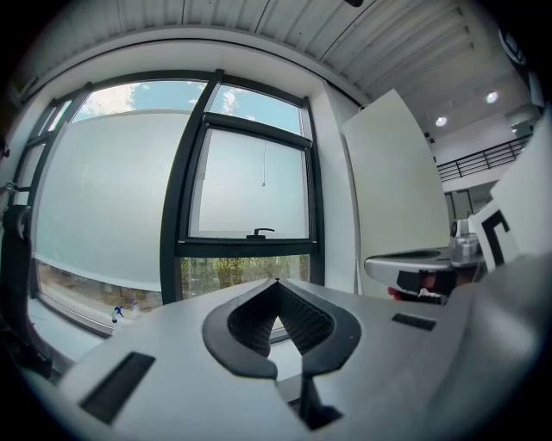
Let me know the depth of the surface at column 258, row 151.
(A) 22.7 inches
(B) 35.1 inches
B
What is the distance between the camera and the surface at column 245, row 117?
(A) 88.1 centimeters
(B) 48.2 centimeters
A
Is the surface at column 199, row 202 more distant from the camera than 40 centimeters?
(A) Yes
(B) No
A
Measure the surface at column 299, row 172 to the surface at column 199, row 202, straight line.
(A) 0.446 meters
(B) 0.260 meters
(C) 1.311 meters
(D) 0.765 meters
D
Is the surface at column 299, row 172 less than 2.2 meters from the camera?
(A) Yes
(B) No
A
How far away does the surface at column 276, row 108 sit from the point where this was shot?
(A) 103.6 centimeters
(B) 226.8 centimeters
A
